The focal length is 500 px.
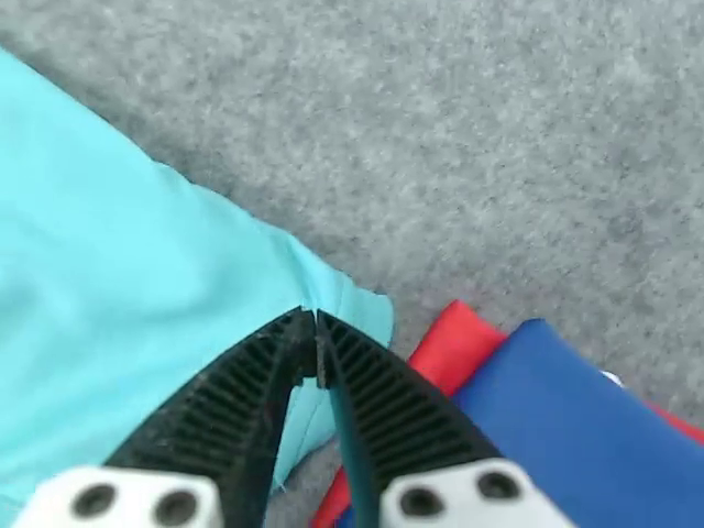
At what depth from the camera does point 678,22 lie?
0.17 meters

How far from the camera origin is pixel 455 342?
169mm

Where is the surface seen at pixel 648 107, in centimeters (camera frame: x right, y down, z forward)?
(10.7, -5.3, 17.7)

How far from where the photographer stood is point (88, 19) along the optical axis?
14.6 cm

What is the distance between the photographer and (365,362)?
0.11 metres

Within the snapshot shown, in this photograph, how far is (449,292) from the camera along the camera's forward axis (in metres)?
0.18

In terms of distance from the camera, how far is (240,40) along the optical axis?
0.15 meters

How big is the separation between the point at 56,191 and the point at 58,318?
1.44 inches

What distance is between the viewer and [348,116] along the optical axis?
16.2 cm

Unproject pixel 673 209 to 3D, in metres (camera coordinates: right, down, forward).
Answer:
(0.123, -0.018, 0.187)

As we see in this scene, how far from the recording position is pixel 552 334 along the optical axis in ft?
0.51

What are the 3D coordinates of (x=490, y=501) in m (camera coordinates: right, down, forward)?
(0.021, 0.036, 0.074)

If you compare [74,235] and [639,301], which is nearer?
[74,235]

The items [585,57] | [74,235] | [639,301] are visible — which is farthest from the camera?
[639,301]

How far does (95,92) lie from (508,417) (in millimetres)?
157

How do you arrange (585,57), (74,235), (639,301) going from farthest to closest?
(639,301) > (585,57) > (74,235)

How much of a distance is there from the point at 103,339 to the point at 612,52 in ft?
0.62

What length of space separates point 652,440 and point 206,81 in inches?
6.69

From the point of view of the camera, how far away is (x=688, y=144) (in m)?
0.18

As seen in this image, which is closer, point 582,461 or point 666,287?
point 582,461

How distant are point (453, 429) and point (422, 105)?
11.1 cm

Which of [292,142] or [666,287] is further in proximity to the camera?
[666,287]

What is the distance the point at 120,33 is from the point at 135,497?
0.13 metres
